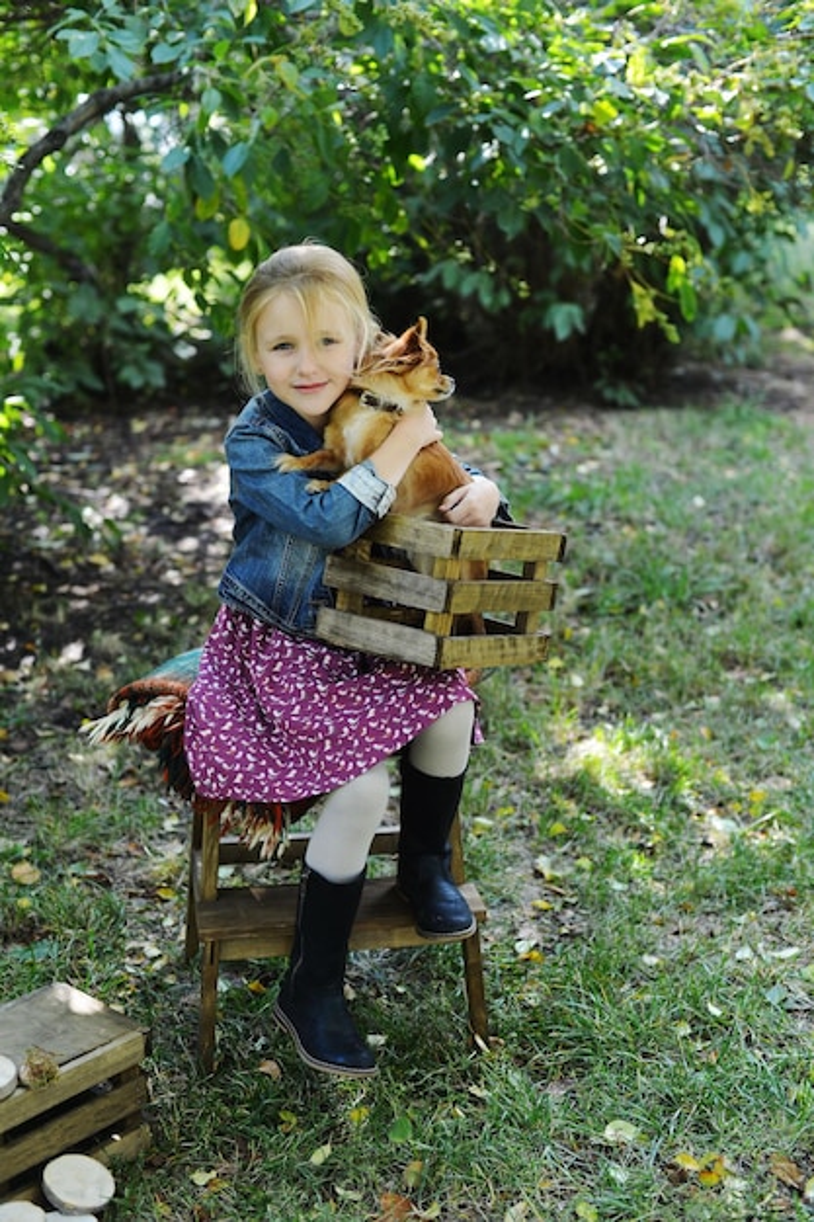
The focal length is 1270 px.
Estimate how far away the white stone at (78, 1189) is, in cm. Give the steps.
Edges: (41, 1185), (115, 1185)
Real size ≈ 11.8 cm
Size in pixels = 115 − 41 = 74 px
Depth = focal length × real size ÷ size in pixels = 1270 × 11.8 ÷ 74 = 202.5 cm
